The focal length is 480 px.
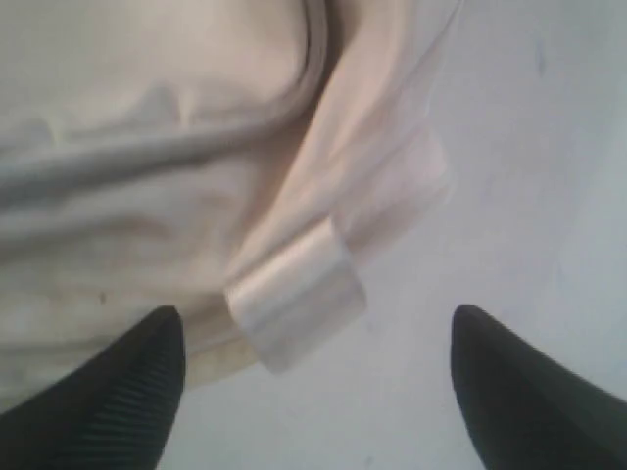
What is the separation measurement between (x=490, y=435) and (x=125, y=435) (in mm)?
70

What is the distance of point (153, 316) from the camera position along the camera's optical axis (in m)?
0.11

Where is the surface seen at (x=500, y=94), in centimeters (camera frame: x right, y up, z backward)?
(10.1, 6.5, -26.2)

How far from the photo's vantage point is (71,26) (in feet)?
0.79

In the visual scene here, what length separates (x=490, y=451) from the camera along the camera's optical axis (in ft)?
0.32

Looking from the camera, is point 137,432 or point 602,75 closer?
point 137,432

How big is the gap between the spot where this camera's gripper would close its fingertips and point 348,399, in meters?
0.16

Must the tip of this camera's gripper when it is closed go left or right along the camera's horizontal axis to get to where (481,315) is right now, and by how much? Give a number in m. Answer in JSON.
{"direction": "right", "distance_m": 0.037}

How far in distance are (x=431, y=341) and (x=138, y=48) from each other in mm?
210

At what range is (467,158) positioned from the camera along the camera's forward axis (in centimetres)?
26.4

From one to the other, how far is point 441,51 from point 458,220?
3.58 inches

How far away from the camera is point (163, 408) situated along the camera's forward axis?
106 mm

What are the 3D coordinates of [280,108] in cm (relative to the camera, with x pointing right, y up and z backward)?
(-1.4, 4.7, -21.1)

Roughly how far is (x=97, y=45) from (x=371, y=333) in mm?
204

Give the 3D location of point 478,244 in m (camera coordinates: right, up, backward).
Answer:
(0.090, -0.015, -0.261)

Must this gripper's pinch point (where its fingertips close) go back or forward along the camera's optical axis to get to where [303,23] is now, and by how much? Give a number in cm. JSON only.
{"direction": "forward", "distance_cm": 9.8}

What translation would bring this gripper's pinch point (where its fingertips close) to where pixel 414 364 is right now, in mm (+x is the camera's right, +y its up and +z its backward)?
(54, -47, -141)

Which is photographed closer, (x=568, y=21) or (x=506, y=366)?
(x=506, y=366)

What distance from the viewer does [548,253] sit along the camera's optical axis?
0.839 ft

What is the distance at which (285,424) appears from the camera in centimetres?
27.1

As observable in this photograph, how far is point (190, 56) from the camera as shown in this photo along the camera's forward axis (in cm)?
22.4

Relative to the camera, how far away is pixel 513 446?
0.09m

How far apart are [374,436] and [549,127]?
189mm

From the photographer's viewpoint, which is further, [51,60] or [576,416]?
[51,60]

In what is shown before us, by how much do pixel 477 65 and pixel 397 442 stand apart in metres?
0.21
